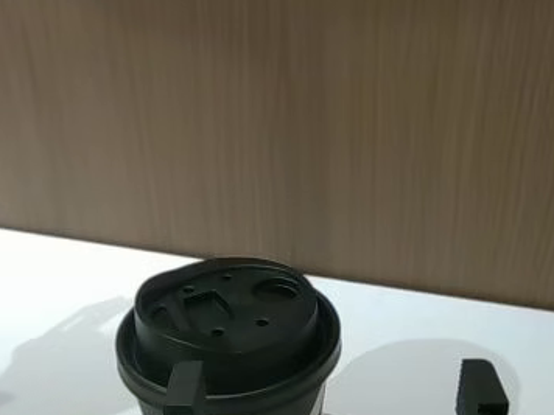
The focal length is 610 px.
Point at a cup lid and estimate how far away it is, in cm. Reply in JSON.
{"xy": [248, 317], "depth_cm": 23.5}
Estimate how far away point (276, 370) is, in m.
0.22
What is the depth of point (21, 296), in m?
0.46
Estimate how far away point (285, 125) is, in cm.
42.8
